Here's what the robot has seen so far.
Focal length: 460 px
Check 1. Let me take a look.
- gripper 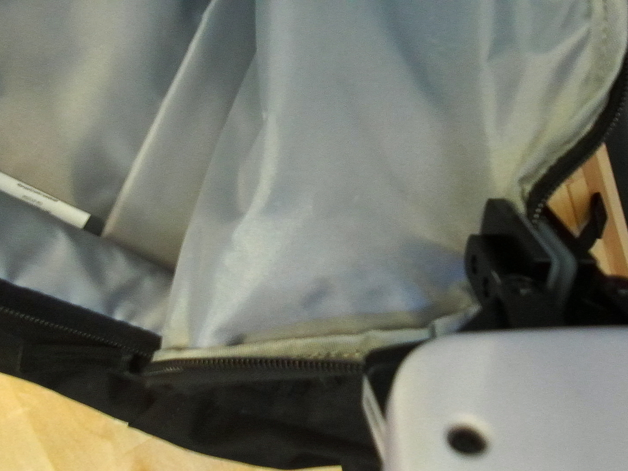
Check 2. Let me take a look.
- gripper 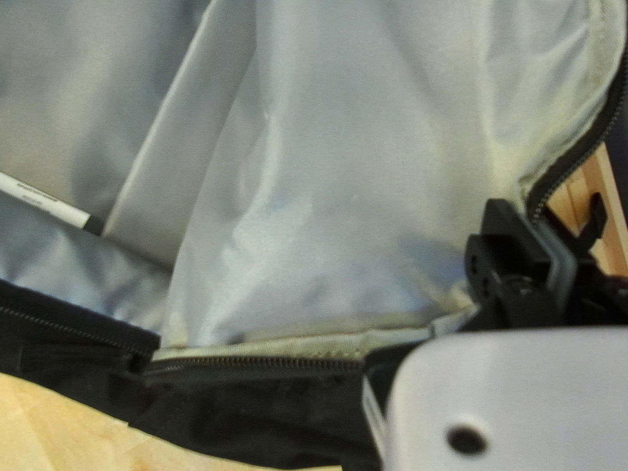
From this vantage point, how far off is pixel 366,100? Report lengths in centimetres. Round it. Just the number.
17

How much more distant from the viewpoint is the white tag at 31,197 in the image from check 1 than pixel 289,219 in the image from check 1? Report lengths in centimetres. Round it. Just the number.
7

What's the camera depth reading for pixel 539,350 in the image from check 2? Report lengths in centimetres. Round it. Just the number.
8

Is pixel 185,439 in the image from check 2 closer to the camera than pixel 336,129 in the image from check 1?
no

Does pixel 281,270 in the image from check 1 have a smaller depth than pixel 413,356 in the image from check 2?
no

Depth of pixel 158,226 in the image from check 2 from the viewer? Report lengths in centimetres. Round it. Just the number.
25

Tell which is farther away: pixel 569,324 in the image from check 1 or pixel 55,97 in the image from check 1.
pixel 55,97 in the image from check 1

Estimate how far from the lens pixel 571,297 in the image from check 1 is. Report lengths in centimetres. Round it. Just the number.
12

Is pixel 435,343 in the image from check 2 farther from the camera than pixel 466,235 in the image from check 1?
no

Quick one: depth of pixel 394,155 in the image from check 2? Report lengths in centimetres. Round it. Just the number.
17

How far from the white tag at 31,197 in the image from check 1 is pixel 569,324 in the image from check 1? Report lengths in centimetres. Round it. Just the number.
23

